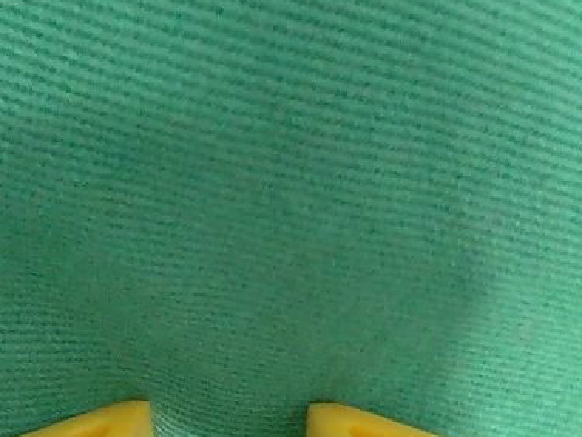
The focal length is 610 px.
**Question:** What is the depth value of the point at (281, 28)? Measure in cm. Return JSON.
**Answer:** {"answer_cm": 7}

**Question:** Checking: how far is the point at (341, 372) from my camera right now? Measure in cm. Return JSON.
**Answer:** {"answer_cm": 9}

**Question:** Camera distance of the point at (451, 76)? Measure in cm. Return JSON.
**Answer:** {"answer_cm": 7}

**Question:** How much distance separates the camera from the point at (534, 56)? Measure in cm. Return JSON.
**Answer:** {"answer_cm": 8}

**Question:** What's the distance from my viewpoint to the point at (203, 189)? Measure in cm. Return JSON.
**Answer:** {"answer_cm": 7}

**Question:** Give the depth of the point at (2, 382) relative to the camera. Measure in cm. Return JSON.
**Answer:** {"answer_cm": 7}

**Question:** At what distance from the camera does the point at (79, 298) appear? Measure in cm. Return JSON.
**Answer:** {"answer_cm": 8}

